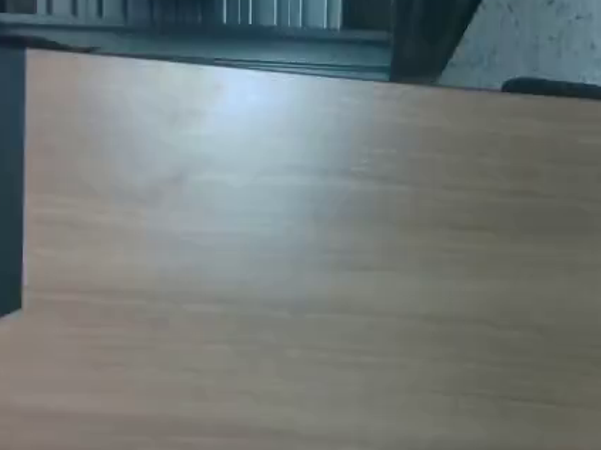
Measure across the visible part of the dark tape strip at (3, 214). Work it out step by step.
Physical size ~ 15.4 cm
Edges: (2, 316), (5, 47)
Apparent size = sqrt((5 - 2)**2 + (316 - 47)**2) = 269 px
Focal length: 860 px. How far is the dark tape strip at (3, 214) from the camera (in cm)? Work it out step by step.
Depth = focal length * physical size / apparent size = 860 * 15.4 / 269 = 49.2 cm
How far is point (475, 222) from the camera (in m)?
0.516
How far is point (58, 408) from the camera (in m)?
0.526
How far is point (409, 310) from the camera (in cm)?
52.2
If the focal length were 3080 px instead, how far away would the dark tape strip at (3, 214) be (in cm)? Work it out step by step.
Depth = focal length * physical size / apparent size = 3080 * 15.4 / 269 = 176.3 cm
